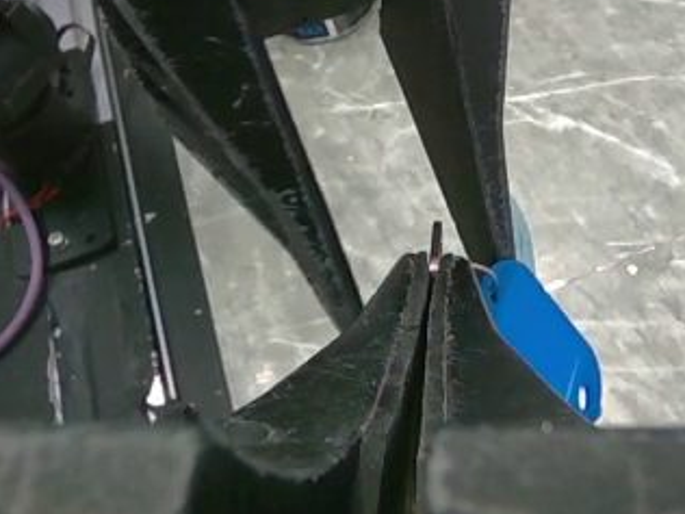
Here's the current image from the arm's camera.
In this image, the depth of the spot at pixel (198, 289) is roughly 0.59 metres.
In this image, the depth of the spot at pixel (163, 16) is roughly 0.14 metres.
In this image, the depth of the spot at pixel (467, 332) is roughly 0.11 metres.
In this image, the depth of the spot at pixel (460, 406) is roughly 0.08 metres.
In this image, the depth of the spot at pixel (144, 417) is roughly 0.55 metres.
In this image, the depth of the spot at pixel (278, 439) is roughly 0.08 metres.
